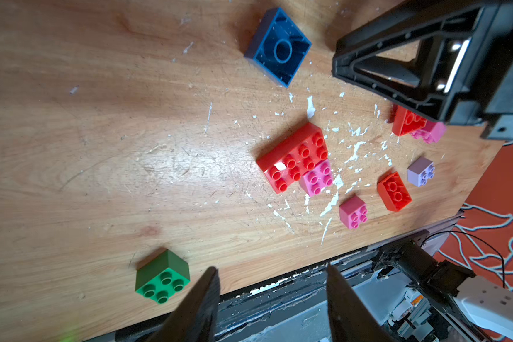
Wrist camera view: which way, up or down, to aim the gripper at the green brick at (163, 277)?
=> Down.
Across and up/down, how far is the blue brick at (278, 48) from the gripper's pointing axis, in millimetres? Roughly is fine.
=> Right by 6 millimetres, up by 93 millimetres.
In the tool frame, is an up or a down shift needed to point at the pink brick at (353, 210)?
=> Down.
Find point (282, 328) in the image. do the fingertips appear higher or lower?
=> Higher.
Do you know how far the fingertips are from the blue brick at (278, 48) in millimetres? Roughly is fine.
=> 127 millimetres.
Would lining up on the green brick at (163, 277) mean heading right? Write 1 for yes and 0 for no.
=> 0
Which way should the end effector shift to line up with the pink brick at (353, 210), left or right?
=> Right.
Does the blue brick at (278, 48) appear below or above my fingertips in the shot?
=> Above.
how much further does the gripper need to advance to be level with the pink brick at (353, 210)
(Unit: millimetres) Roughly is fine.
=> 149 millimetres.
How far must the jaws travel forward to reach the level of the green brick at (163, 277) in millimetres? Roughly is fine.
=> 46 millimetres.
